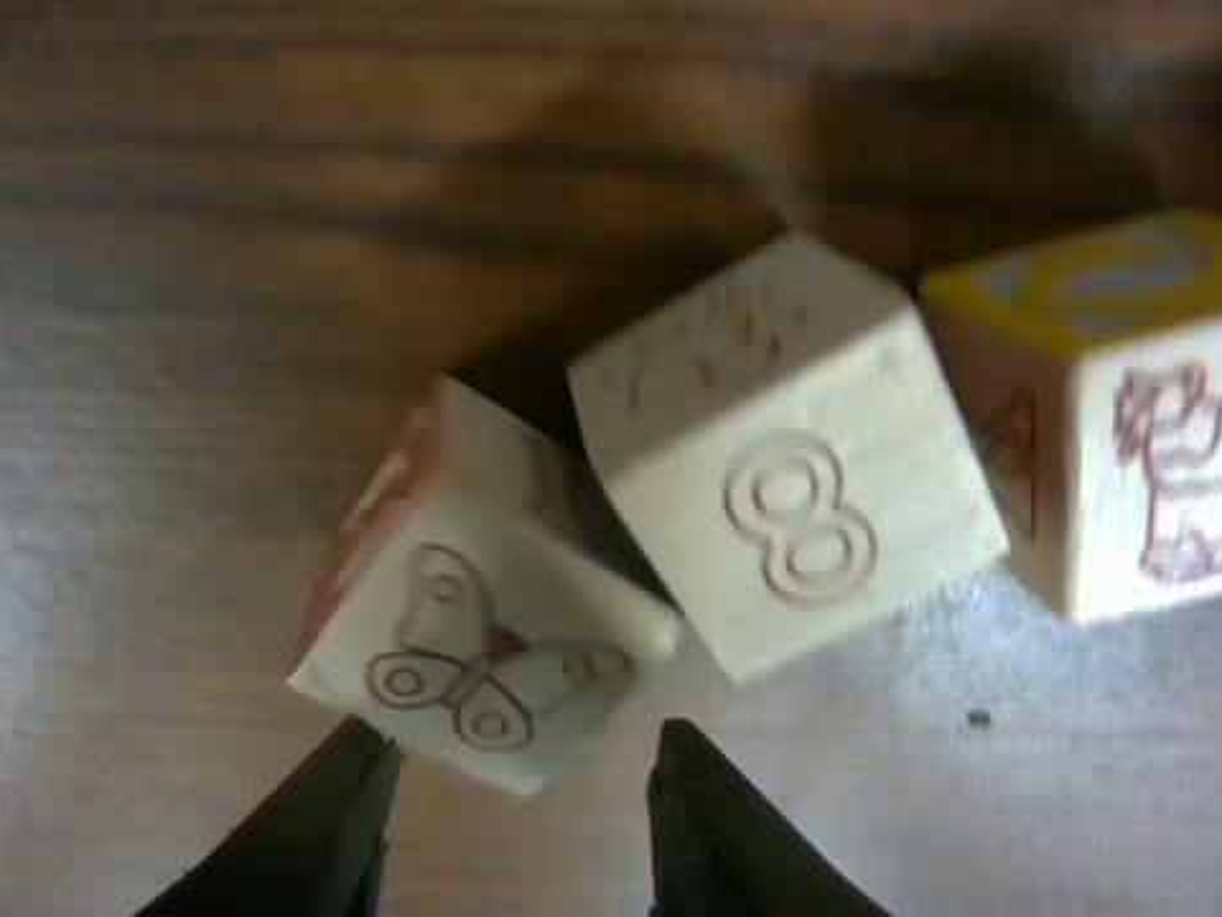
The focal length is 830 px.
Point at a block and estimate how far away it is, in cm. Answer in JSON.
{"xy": [785, 459], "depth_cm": 7.4}
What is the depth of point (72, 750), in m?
0.126
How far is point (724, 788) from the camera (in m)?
0.074
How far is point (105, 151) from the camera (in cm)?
9.0
